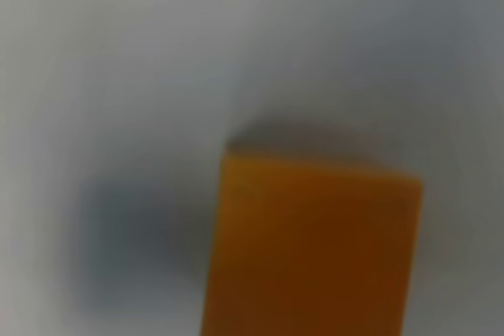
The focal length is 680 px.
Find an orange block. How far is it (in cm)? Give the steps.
Location: (309, 259)
Edges: (213, 246), (411, 272)
Size in the image = sqrt((411 - 213)**2 + (272 - 246)**2) = 200 px
Real size ~ 4.0 cm
Distance from the camera = focal length * real size / size in the image = 680 * 4.0 / 200 = 13.6 cm
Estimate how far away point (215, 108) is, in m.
0.174
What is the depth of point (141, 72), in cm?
17.4
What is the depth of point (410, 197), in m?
0.136
